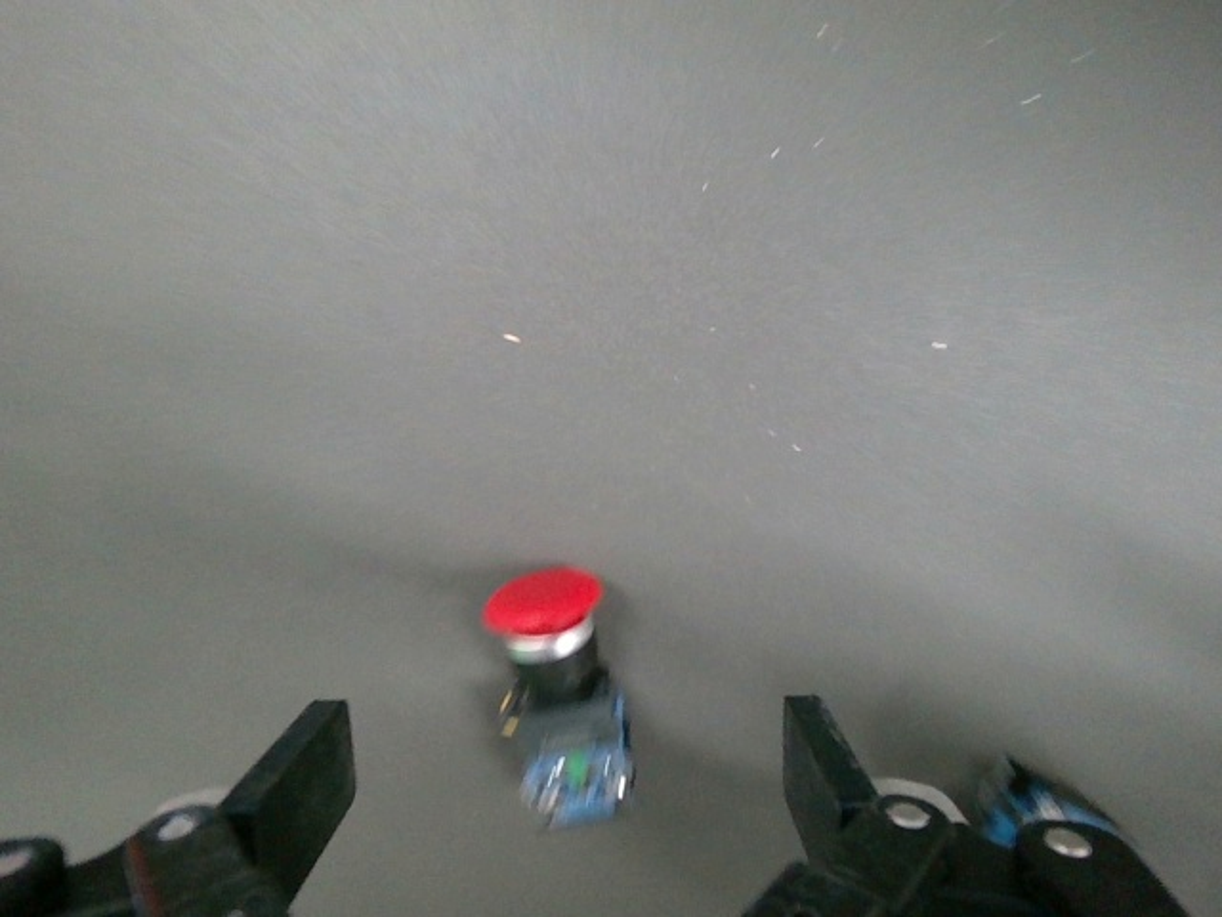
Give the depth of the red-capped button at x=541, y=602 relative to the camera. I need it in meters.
0.237 meters from the camera.
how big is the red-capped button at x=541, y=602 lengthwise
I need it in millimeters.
I'd guess 39 millimeters.
